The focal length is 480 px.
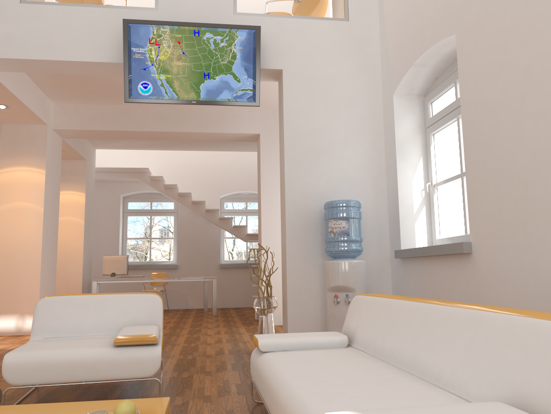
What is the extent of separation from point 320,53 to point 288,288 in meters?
2.60

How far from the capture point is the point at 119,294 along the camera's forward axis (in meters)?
3.64

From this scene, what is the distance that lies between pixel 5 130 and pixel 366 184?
17.3ft

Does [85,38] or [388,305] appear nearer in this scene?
[388,305]

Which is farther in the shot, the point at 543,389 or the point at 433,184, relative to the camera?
the point at 433,184

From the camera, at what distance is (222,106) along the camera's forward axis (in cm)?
750

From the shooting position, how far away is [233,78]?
4.99 meters

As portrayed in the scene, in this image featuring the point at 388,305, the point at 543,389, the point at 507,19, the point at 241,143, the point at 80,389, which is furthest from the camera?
the point at 241,143

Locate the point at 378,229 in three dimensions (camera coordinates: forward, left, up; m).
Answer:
(5.11, -1.10, -0.24)

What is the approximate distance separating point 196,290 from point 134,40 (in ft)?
23.5

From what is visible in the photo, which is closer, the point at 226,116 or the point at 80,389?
the point at 80,389

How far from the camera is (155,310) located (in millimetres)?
3623

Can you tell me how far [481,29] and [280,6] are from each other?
260cm

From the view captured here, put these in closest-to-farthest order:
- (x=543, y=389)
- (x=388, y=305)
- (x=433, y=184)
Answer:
(x=543, y=389)
(x=388, y=305)
(x=433, y=184)

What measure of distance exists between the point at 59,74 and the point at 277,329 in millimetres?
4503

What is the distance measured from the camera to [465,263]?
3587mm

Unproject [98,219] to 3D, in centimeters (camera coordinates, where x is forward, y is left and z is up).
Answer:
(1093, 405, -29)

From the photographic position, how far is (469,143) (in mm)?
3529

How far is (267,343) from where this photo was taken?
2.70m

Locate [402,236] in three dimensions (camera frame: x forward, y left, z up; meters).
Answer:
(4.81, -1.28, -0.30)

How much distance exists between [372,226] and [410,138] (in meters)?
1.00

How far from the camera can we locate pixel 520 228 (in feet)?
9.66

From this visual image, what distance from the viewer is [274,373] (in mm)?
2208
